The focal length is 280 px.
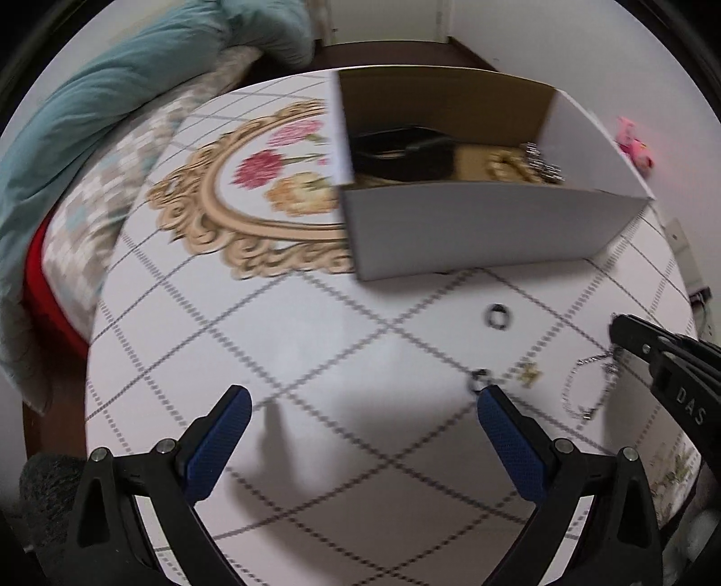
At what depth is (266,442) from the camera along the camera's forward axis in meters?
0.122

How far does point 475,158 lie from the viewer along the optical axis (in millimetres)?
178

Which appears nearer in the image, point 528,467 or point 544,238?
point 528,467

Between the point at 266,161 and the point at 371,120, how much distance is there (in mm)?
91

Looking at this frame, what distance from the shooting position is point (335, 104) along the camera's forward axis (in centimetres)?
10.5

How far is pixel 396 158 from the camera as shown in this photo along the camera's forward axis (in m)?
0.148

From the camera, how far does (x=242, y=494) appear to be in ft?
0.365

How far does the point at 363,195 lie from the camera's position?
8.7 centimetres

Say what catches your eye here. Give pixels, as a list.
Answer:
- small dark ring (481, 377)

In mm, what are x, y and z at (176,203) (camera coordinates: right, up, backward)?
(-162, 89, -188)

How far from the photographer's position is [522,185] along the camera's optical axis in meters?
0.084

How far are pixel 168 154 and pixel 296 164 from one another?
18.9 cm

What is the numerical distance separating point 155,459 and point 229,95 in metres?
0.416

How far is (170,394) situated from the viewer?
132 millimetres

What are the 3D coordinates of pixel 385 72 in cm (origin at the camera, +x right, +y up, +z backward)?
(1.4, 14.8, -12.8)

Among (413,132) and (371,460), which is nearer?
(371,460)

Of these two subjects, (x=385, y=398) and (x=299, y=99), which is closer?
(x=385, y=398)

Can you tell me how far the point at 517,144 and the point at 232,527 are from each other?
0.340 metres
